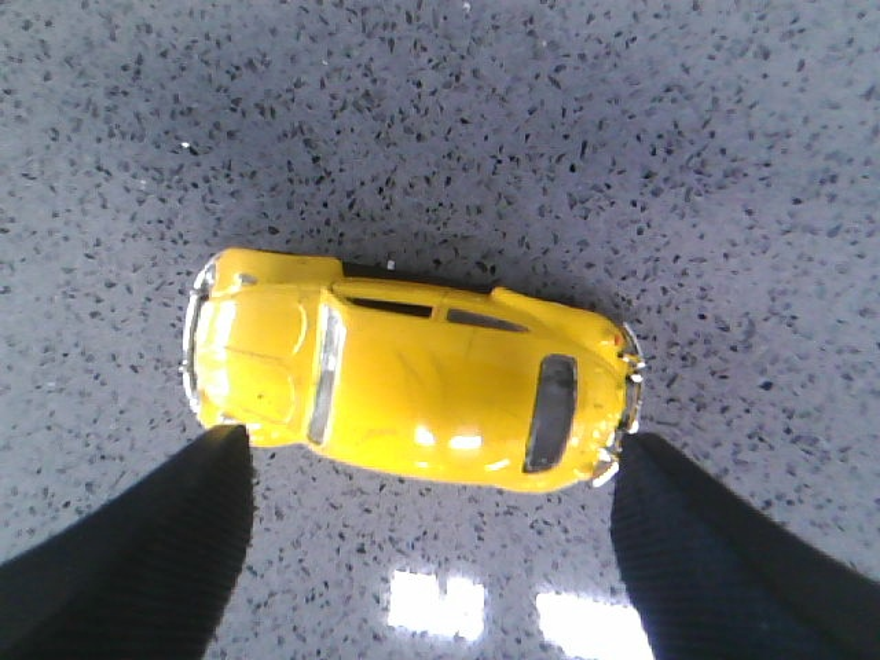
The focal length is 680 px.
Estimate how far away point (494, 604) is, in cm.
18.7
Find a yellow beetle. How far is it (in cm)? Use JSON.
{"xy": [502, 388], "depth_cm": 14.5}
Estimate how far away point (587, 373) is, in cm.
15.5
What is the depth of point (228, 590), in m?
0.107
